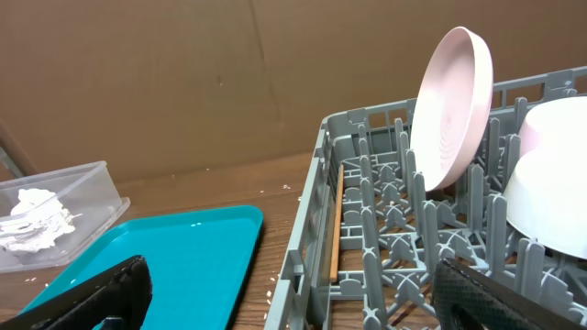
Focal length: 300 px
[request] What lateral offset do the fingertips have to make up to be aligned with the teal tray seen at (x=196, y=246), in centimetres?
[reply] I'd say 14.0 cm to the left.
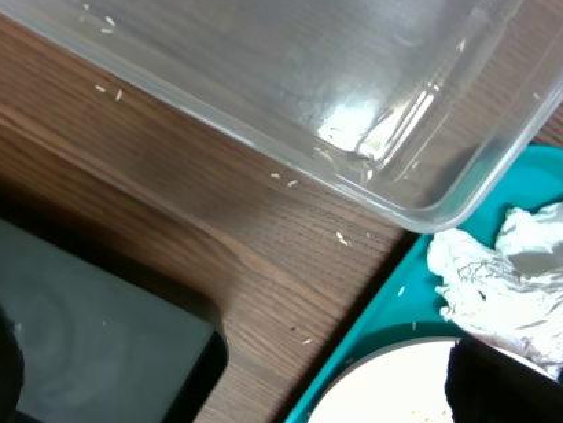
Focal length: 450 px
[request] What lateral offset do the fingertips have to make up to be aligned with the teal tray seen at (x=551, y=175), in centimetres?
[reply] I'd say 18.9 cm to the right.
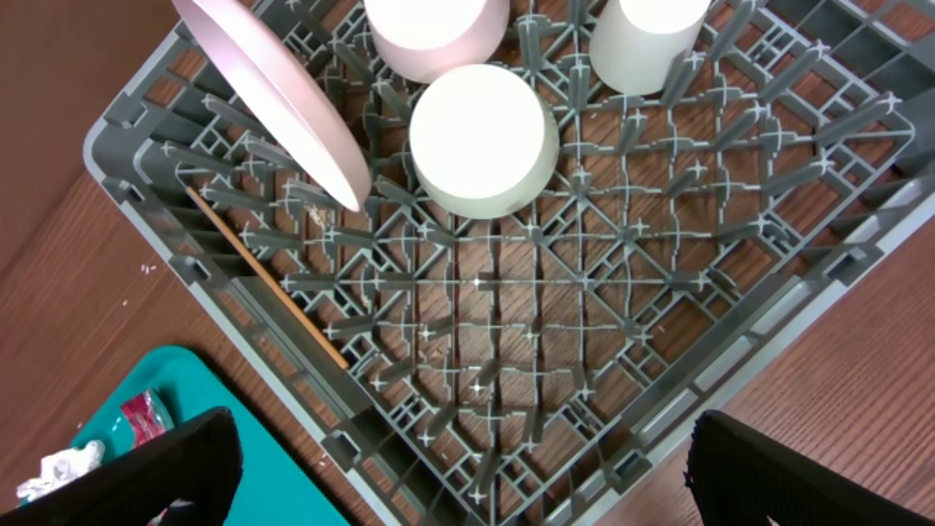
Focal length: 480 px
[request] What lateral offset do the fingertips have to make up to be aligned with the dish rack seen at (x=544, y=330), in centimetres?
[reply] I'd say 6.8 cm to the right.
